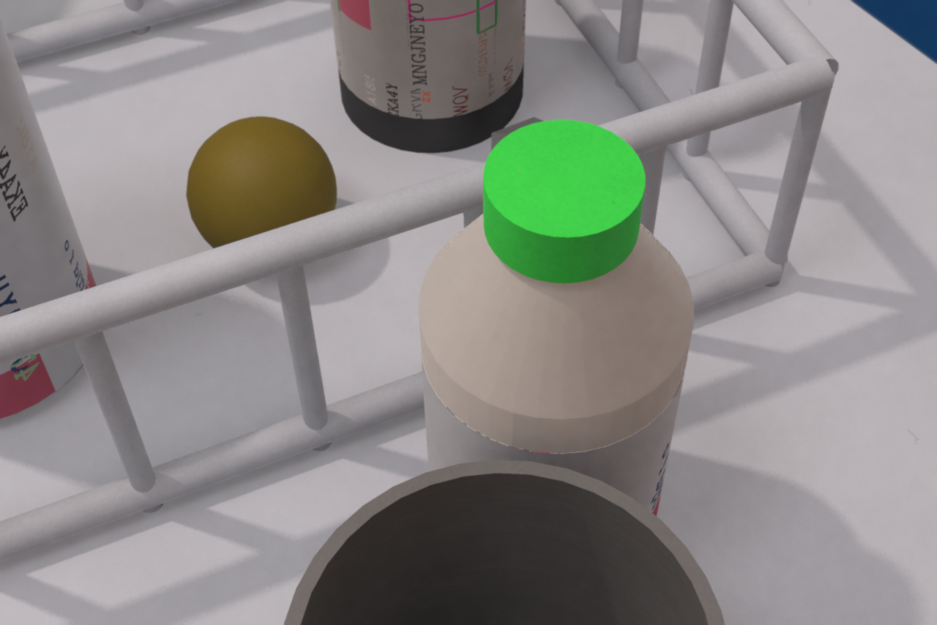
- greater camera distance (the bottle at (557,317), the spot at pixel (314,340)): The spot at pixel (314,340)
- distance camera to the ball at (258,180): 37.2 centimeters
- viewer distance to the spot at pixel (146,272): 29.5 centimeters
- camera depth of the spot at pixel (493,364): 26.6 centimeters
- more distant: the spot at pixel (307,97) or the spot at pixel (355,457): The spot at pixel (307,97)
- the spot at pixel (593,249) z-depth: 24.8 centimeters
